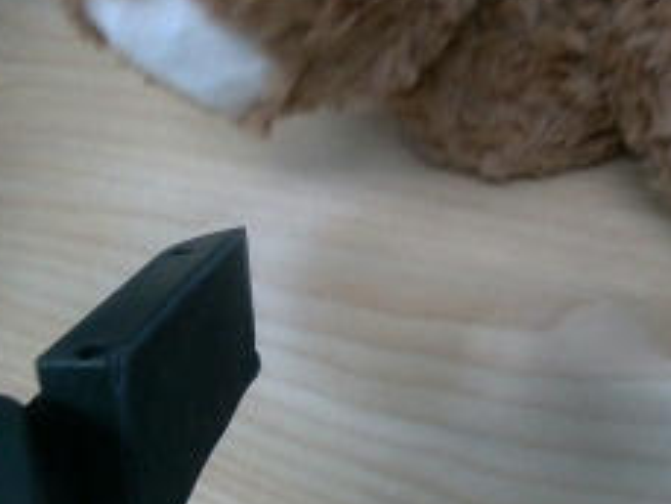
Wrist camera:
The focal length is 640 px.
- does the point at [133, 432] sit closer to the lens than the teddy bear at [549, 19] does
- yes
